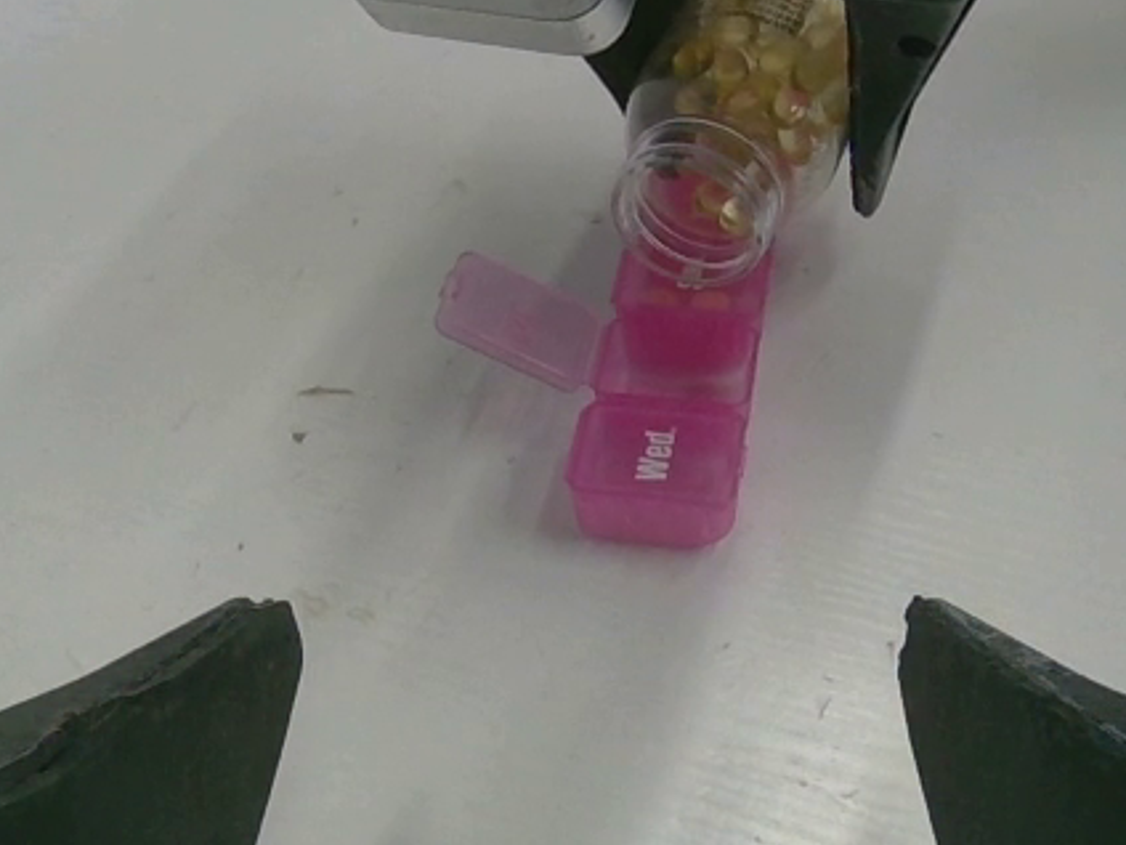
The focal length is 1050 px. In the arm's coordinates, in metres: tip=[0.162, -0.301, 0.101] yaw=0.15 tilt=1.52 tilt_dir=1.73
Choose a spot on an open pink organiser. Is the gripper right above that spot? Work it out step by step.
Open pink organiser: pixel (657, 476)
Spot straight below the gripper: (634, 823)
Gap right in the picture ≈ 0.007 m
Gap up in the picture ≈ 0.070 m
Picture right, in the arm's axes = (cos(yaw), sin(yaw)) = (cos(0.15), sin(0.15)) = (0.989, 0.149)
Picture up, in the arm's axes = (-sin(yaw), cos(yaw)) = (-0.149, 0.989)
Move = gap right * picture right + gap up * picture up = 0.007 * (0.989, 0.149) + 0.070 * (-0.149, 0.989) = (-0.004, 0.070) m
Target = tip + move = (0.162, -0.301) + (-0.004, 0.070) = (0.158, -0.231) m
Length of the move = sqrt((-0.004)^2 + 0.070^2) = 0.070 m
Lined up (within 0.02 m)? 0.070 >= 0.02, so no
